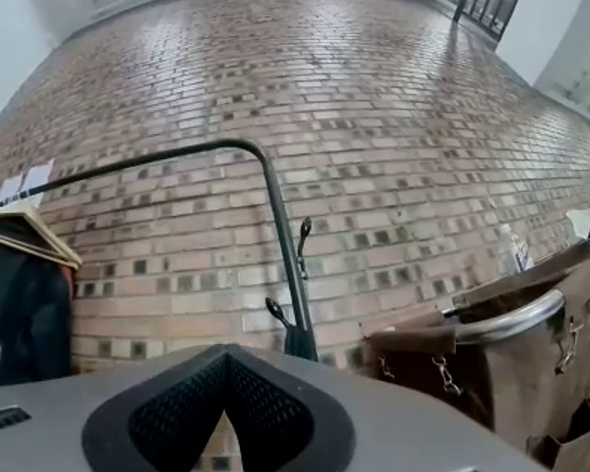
What's the z-distance of the point seen at (350, 106) from the camera? around 0.964 meters
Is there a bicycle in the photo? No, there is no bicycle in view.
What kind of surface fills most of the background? Reddish-brown brick
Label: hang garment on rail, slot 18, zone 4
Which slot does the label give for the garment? Slot 18
Given pixel (353, 82) and pixel (403, 55), return the one closer to the camera. pixel (353, 82)
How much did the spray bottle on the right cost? Can't tell from the photo.
Tell me how far it is between the point seen at (350, 106) and pixel (221, 227). around 0.802 meters
